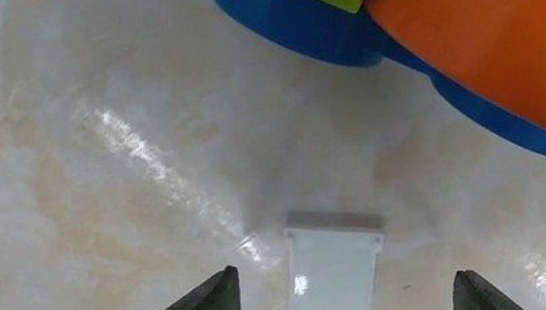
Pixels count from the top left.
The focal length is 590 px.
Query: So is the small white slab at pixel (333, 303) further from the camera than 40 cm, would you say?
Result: no
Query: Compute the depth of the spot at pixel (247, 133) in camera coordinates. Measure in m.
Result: around 0.149 m
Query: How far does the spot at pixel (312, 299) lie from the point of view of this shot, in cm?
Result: around 17.0 cm
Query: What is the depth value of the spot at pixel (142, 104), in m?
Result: around 0.149 m
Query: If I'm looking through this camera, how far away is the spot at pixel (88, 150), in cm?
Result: around 15.7 cm
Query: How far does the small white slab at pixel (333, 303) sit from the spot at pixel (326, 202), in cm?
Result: around 3.5 cm
